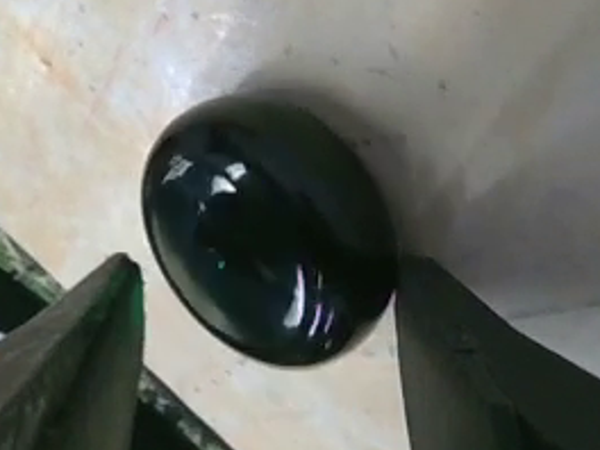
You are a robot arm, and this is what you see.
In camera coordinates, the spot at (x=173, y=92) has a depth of 0.167 m.
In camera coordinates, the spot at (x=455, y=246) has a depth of 0.145 m.
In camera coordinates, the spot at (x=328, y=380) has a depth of 0.183 m.
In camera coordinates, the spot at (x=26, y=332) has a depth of 0.109 m.
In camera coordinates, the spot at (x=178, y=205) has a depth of 0.149 m.
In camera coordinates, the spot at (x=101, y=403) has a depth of 0.114 m.
